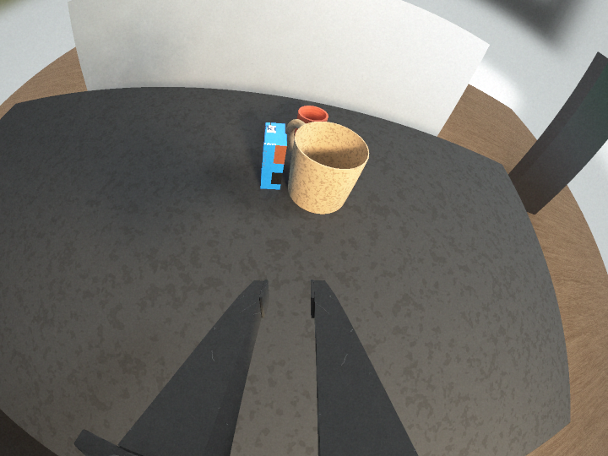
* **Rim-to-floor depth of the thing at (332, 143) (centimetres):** 6.5
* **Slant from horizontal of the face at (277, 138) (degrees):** 0
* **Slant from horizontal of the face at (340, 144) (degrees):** 88
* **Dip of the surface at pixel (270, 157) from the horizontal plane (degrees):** 90
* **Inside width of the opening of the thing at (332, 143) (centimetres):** 7.1
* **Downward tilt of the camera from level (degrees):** 55
